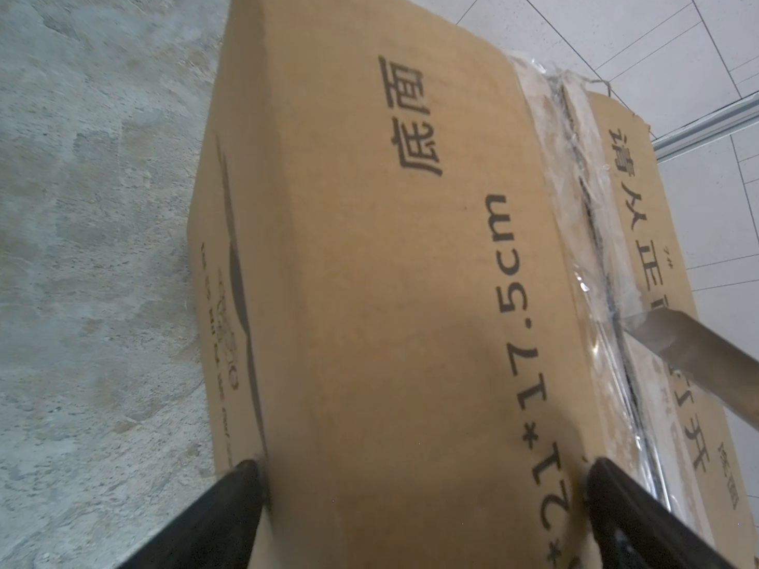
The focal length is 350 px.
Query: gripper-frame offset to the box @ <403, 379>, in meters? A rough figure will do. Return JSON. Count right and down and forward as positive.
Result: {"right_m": 0.00, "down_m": -0.04, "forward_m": -0.01}
